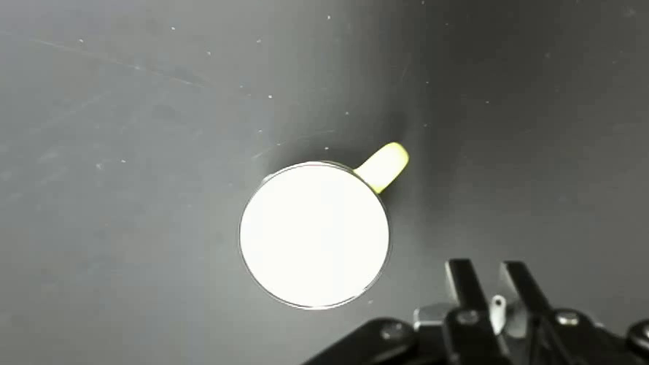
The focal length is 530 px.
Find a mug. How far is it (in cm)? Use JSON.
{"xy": [314, 228], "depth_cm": 33.7}
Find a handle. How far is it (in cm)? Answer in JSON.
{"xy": [379, 170], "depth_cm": 34.4}
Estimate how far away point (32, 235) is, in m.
0.409
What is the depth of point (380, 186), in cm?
34.4
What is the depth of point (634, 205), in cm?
44.4
